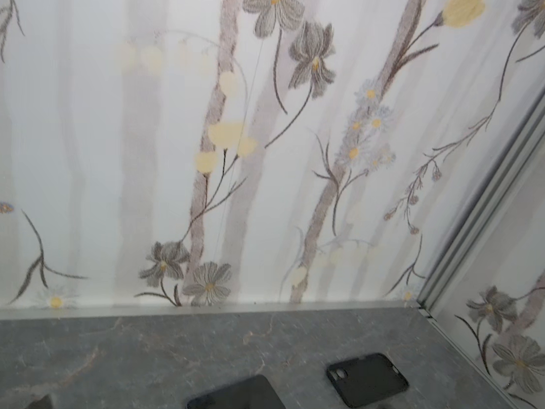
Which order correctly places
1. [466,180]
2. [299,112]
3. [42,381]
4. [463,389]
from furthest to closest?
[466,180]
[463,389]
[299,112]
[42,381]

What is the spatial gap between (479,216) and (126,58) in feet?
2.670

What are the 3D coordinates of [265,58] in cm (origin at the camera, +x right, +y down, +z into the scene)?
(-1.6, -20.5, 52.1)

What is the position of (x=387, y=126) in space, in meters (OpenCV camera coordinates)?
(0.205, -0.133, 0.677)

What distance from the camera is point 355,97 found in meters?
0.620

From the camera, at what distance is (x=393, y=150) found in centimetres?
70.8

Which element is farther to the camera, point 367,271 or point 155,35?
point 367,271

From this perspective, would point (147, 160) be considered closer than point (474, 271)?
Yes

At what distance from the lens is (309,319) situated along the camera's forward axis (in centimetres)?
71.2

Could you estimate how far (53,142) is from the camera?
0.432 m

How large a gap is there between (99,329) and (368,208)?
1.896 ft

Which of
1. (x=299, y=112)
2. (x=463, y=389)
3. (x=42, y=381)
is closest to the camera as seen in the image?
(x=42, y=381)

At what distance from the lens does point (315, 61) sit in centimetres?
55.9

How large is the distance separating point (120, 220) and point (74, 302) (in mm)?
181

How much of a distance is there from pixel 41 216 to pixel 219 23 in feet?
1.248

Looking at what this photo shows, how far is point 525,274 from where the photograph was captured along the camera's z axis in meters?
0.786

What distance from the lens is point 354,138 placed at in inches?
25.92

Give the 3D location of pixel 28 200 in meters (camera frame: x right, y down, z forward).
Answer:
(-0.371, -0.007, 0.446)

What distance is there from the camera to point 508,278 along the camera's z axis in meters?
0.811

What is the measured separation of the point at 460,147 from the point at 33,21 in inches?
30.94

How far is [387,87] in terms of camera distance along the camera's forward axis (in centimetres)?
63.8

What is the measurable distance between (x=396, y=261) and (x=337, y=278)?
0.159 m
